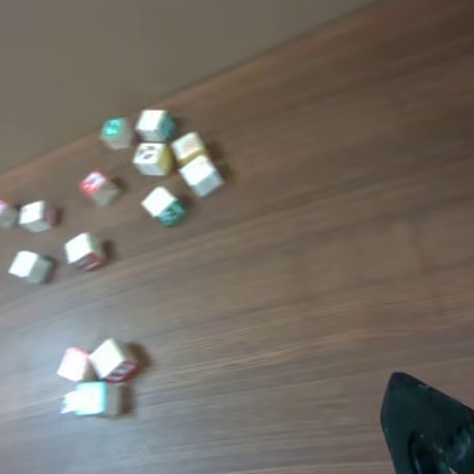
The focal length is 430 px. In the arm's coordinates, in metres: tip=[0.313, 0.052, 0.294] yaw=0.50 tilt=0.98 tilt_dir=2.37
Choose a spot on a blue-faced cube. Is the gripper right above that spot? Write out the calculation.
Blue-faced cube: pixel (161, 203)
Where the gripper would land: (329, 442)
Error right in the image ≈ -0.143 m
Error up in the image ≈ 0.246 m
Image right, in the arm's axes = (cos(yaw), sin(yaw)) = (cos(0.50), sin(0.50)) = (0.878, 0.479)
Image up, in the arm's axes = (-sin(yaw), cos(yaw)) = (-0.479, 0.878)
Move = error right · image right + error up · image up = -0.143 · (0.878, 0.479) + 0.246 · (-0.479, 0.878) = (-0.243, 0.147) m
Target = tip + move = (0.313, 0.052) + (-0.243, 0.147) = (0.070, 0.199) m
Distance to move = √((-0.243)² + 0.147²) = 0.284 m
Lined up (within 0.02 m)? 0.284 ≥ 0.02, so no
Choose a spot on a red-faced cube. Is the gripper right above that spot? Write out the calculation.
Red-faced cube: pixel (84, 254)
Where the gripper would land: (329, 442)
Error right in the image ≈ -0.242 m
Error up in the image ≈ 0.199 m
Image right, in the arm's axes = (cos(yaw), sin(yaw)) = (cos(0.50), sin(0.50)) = (0.878, 0.479)
Image up, in the arm's axes = (-sin(yaw), cos(yaw)) = (-0.479, 0.878)
Move = error right · image right + error up · image up = -0.242 · (0.878, 0.479) + 0.199 · (-0.479, 0.878) = (-0.308, 0.059) m
Target = tip + move = (0.313, 0.052) + (-0.308, 0.059) = (0.005, 0.111) m
Distance to move = √((-0.308)² + 0.059²) = 0.314 m
Lined up (within 0.02 m)? 0.314 ≥ 0.02, so no
